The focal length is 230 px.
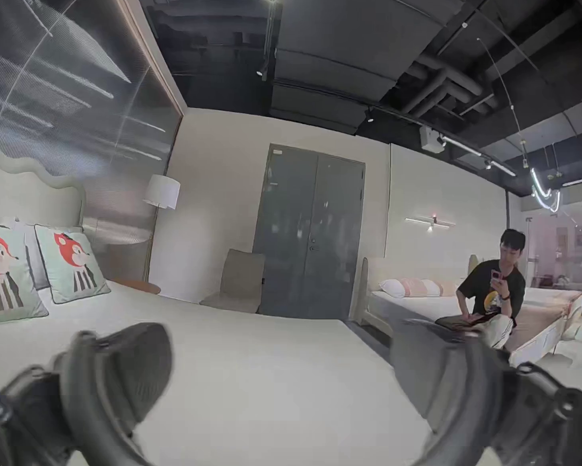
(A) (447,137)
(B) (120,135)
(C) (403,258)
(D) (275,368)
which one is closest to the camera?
(D) (275,368)

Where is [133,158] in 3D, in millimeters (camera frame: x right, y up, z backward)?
(-1642, 752, -1899)

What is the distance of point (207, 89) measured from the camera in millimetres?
2910

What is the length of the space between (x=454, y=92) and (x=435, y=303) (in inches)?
120.41

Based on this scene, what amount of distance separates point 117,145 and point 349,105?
2.66 metres

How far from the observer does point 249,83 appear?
299.2 centimetres

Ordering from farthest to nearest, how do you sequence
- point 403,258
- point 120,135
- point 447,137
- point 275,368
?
point 403,258 → point 447,137 → point 120,135 → point 275,368

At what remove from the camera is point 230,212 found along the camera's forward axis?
9.377 feet

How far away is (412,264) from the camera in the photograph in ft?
9.83

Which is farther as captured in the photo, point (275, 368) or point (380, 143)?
point (380, 143)

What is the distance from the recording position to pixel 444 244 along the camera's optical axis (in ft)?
10.86

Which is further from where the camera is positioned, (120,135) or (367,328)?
(367,328)

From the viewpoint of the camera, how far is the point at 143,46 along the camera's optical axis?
1339 mm

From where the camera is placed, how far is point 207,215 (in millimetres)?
2805

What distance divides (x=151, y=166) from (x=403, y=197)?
3.58m

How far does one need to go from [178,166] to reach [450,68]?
4.12 m

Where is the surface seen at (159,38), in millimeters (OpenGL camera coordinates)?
(-2019, 2944, -2181)

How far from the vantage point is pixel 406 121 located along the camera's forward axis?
3362 millimetres

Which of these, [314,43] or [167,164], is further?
[167,164]

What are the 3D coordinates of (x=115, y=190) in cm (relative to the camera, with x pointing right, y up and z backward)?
(-165.7, 37.5, -168.8)

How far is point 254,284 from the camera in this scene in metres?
1.99

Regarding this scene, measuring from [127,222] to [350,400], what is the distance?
245.5 cm

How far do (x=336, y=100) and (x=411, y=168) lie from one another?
1.76 metres
